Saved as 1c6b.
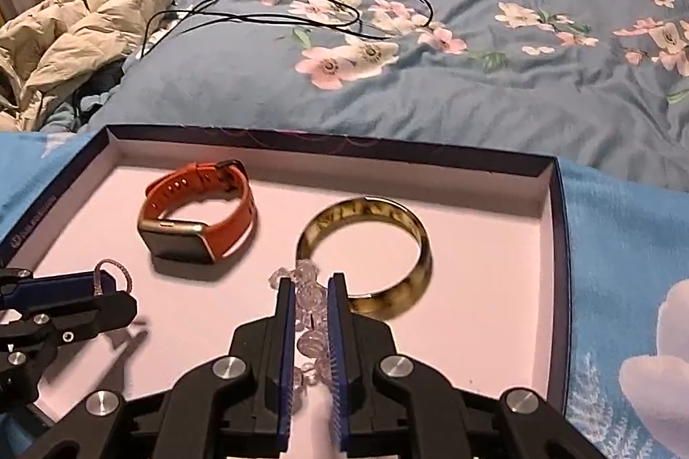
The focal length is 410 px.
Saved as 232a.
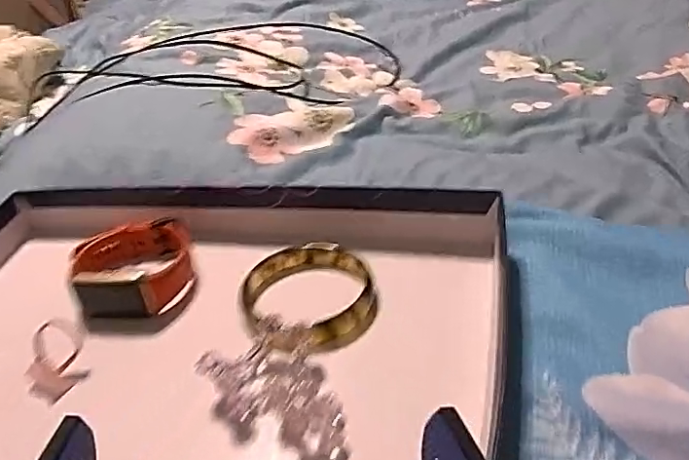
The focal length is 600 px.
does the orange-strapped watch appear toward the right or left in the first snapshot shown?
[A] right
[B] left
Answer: B
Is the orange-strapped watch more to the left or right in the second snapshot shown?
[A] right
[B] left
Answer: B
